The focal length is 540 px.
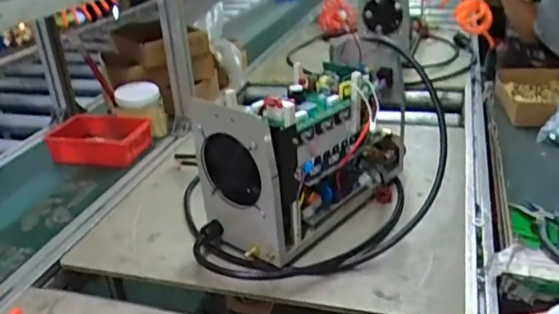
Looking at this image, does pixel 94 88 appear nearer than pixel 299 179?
No

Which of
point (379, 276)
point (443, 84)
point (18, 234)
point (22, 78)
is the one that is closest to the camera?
point (379, 276)

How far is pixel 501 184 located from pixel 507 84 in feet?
1.148

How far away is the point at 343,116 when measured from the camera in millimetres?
825

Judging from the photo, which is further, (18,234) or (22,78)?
(22,78)

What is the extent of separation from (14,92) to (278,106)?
4.544 ft

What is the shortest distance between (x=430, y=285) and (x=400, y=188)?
10.45 inches

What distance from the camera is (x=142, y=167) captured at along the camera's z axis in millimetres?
1130

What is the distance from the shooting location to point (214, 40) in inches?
61.09

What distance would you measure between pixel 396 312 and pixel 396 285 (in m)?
0.053

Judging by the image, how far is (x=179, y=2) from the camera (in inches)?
45.91

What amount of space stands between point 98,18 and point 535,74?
1.861 m

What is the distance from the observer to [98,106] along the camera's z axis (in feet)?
4.832

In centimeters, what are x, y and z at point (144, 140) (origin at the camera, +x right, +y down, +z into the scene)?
(-30.3, -3.7, 120.2)

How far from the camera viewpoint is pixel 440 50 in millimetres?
2036

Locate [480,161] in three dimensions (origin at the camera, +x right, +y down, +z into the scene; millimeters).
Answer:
(417, 9, 1109)

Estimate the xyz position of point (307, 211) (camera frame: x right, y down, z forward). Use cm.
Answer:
(4.2, 8.2, 81.2)

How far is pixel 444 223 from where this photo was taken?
0.809 metres

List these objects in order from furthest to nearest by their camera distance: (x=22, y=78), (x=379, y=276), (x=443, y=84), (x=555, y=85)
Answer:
(x=22, y=78), (x=443, y=84), (x=555, y=85), (x=379, y=276)

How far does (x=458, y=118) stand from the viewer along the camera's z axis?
47.45 inches

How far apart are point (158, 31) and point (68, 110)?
1.130 ft

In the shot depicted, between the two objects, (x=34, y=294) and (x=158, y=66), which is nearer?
(x=34, y=294)

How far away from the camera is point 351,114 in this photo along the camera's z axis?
0.831 m
